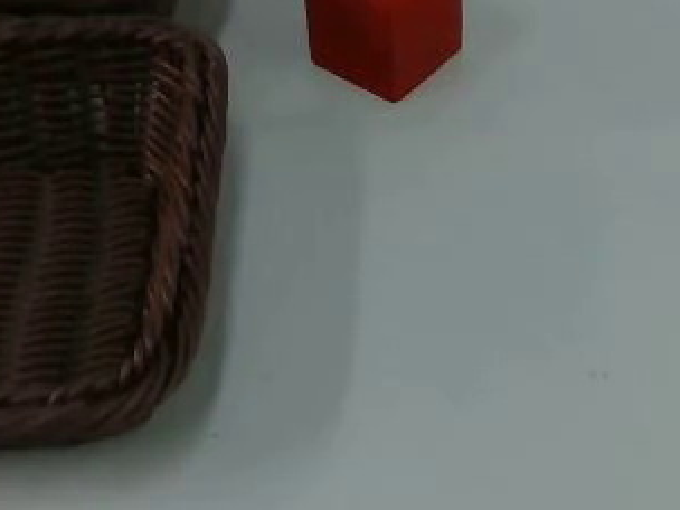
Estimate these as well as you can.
Seen from the camera, the point at [658, 374] lies at a depth of nineteen inches.
Seen from the camera, the point at [262, 81] lies at a depth of twenty-four inches.
Seen from the camera, the point at [535, 502] lies at a depth of eighteen inches.
